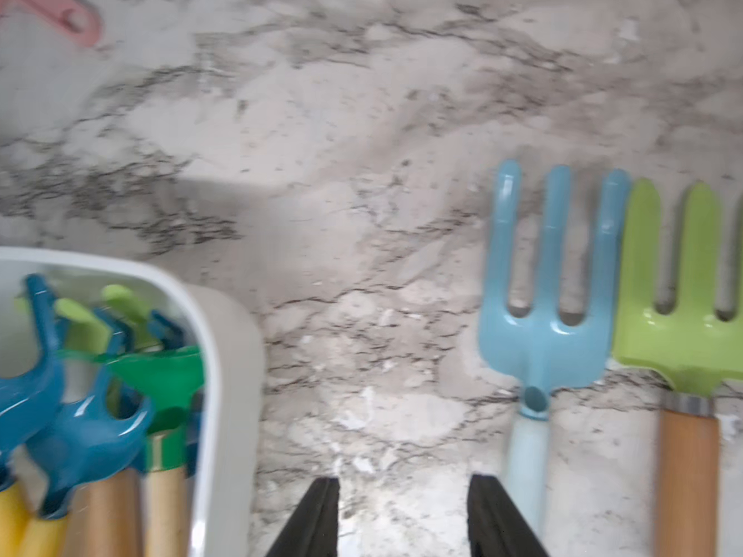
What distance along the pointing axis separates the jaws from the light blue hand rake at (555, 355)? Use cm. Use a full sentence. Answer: Along where the gripper points, the separation between its tips and the light blue hand rake at (555, 355) is 8.8 centimeters.
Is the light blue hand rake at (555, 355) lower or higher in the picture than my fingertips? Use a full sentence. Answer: In the picture, the light blue hand rake at (555, 355) appears higher than the fingertips.
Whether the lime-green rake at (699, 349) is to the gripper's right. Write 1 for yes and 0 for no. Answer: 1
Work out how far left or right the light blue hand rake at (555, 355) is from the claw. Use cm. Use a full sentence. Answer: Compared with the fingertips, the light blue hand rake at (555, 355) sits off to the side by 7.9 centimeters to the right.
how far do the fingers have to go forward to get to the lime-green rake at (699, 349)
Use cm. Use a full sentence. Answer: The axial distance from the jaws to the lime-green rake at (699, 349) is 8.3 centimeters.
